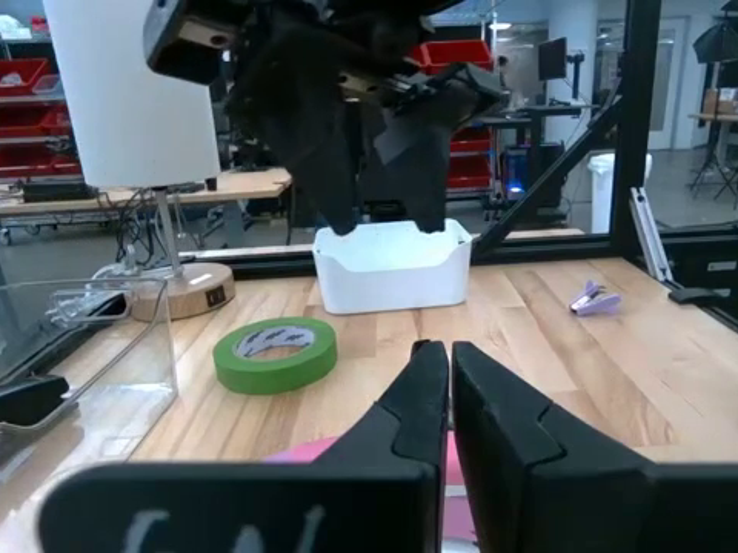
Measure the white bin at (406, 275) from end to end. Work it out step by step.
Real size ≈ 18.5 cm
Endpoints: (317, 272), (469, 260)
Size in the image = √((469 - 317)² + (272 - 260)²) = 152 px
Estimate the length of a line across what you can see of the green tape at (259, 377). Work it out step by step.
Real size ≈ 11.1 cm
Endpoints: (216, 364), (335, 347)
Size in the image = √((335 - 216)² + (364 - 347)²) = 120 px
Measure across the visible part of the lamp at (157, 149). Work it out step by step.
Real size ≈ 15.1 cm
Endpoints: (83, 166), (215, 136)
Size in the image = √((215 - 83)² + (166 - 136)²) = 135 px
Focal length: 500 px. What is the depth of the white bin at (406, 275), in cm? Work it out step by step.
Depth = focal length · real size / size in the image = 500 · 18.5 / 152 = 60.9 cm
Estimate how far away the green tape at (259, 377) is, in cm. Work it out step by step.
Depth = focal length · real size / size in the image = 500 · 11.1 / 120 = 46.2 cm
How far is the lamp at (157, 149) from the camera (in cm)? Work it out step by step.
Depth = focal length · real size / size in the image = 500 · 15.1 / 135 = 55.9 cm
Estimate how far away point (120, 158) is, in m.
0.56
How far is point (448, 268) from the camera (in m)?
0.60
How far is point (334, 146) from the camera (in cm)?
20.1
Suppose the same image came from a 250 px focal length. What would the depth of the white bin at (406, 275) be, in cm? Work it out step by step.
Depth = focal length · real size / size in the image = 250 · 18.5 / 152 = 30.4 cm
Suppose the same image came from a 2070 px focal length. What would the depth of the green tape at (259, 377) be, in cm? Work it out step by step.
Depth = focal length · real size / size in the image = 2070 · 11.1 / 120 = 191.5 cm
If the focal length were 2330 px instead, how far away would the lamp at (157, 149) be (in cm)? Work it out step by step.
Depth = focal length · real size / size in the image = 2330 · 15.1 / 135 = 260.6 cm
